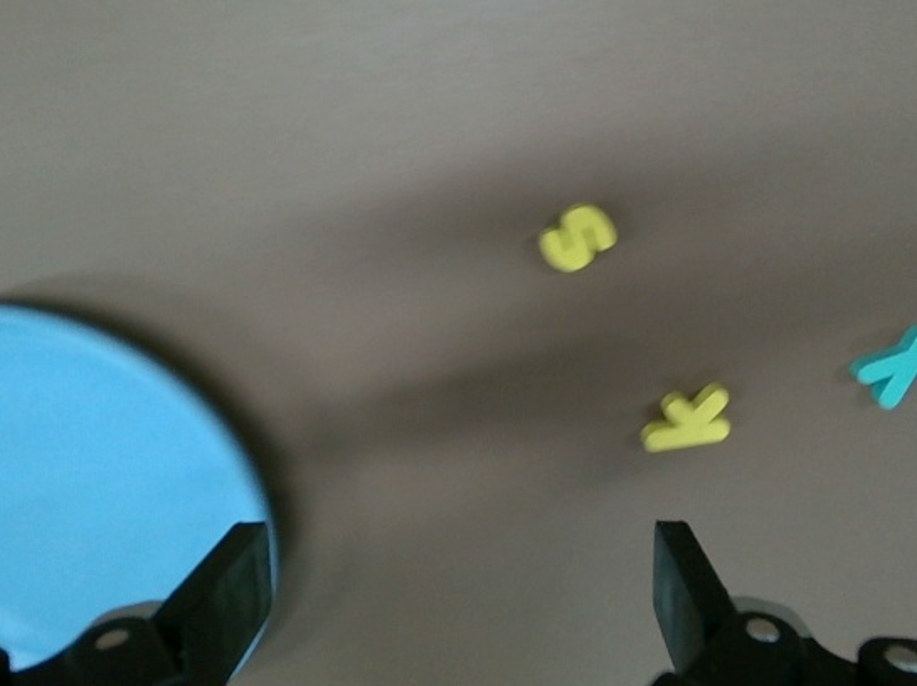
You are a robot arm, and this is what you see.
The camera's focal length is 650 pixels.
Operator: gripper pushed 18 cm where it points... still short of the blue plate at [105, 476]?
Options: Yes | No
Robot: No
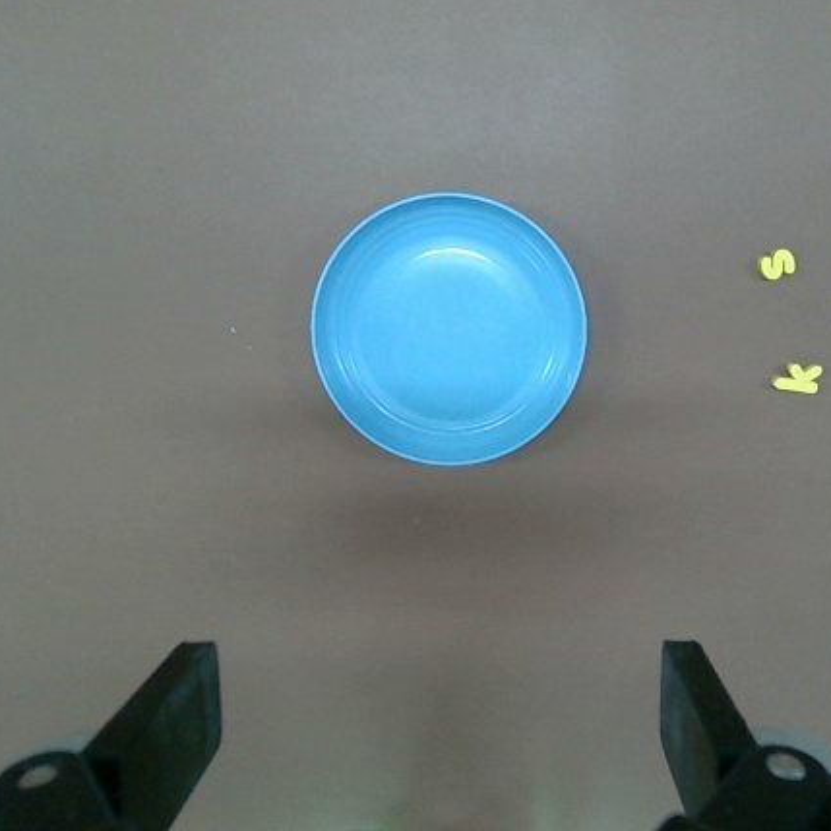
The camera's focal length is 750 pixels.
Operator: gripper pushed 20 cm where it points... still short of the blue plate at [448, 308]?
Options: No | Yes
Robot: Yes
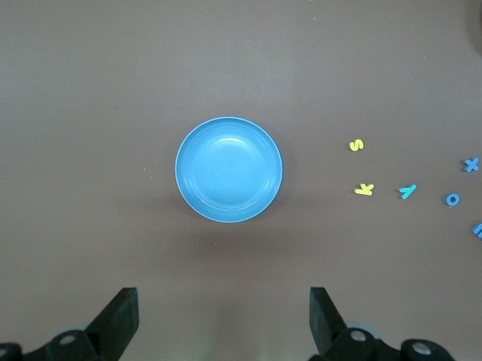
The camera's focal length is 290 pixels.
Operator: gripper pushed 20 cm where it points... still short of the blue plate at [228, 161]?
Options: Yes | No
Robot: Yes
